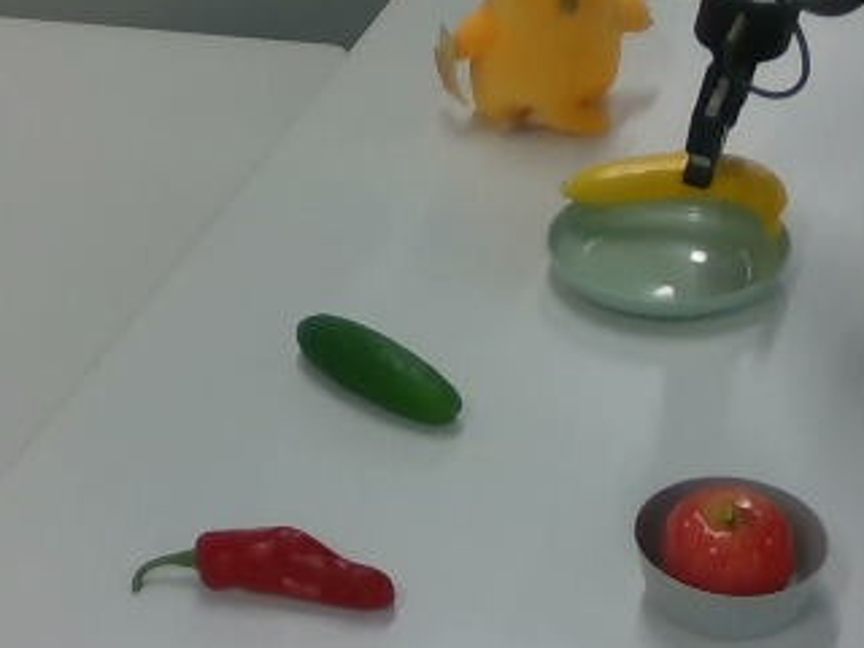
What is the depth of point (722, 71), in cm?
127.4
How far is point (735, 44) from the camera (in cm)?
125.6
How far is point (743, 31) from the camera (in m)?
1.247
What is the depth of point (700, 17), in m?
1.273
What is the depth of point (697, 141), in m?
1.316
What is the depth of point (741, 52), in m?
1.259
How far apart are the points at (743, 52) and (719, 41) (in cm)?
2.0
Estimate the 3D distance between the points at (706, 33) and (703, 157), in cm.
11.4
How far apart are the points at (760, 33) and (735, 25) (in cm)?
1.9
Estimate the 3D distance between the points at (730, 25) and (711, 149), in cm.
10.5
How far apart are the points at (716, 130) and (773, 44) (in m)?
0.076
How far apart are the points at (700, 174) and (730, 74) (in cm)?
10.2
